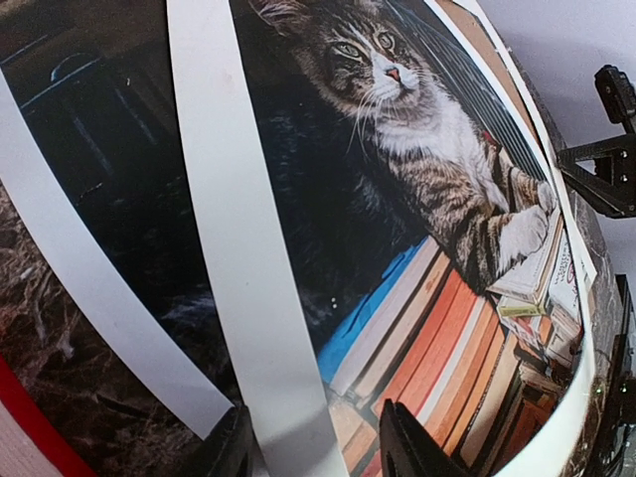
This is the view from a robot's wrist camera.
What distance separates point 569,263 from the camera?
0.230 m

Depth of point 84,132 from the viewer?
0.090 m

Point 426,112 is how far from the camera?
0.171 m

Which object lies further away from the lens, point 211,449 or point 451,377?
Point 451,377

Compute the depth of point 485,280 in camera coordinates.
0.164 m

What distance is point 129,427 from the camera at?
0.080 m

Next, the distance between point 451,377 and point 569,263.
0.184 m

